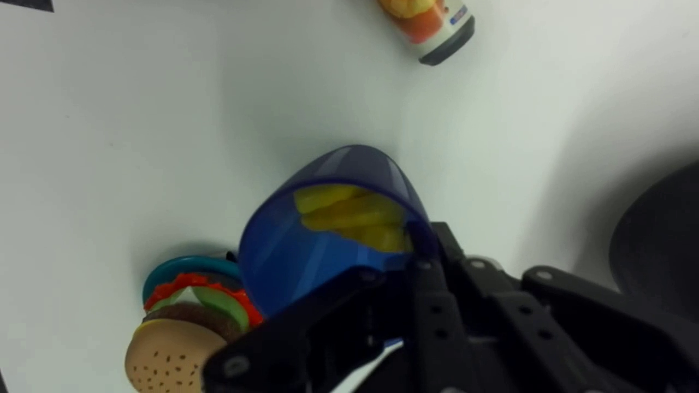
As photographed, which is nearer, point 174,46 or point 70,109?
point 174,46

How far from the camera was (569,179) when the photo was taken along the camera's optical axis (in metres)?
0.210

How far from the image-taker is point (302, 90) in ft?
0.659

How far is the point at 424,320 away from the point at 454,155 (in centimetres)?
13.1

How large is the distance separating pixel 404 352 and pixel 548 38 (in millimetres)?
158

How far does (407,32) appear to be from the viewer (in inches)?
6.68

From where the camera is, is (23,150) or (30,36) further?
(23,150)

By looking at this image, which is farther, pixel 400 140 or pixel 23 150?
pixel 23 150

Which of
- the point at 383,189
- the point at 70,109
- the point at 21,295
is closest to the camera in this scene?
the point at 383,189

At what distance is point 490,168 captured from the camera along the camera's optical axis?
211mm

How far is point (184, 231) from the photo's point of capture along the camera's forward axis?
0.811 feet

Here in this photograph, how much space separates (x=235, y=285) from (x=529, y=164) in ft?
0.589

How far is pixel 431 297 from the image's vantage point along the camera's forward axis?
104mm

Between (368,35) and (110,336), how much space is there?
11.06 inches

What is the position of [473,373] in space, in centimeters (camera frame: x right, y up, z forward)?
(2.3, -3.3, 7.6)

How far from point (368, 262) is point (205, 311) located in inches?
3.99

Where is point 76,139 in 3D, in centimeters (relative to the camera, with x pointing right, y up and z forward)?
(-15.4, 3.2, 22.5)

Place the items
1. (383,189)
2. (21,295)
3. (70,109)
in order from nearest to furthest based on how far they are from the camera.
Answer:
1. (383,189)
2. (70,109)
3. (21,295)

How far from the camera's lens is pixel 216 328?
0.218m

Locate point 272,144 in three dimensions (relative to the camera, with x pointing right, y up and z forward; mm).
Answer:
(-42, 28, 215)

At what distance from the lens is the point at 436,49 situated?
167mm

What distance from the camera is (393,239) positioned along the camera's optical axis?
0.168 meters
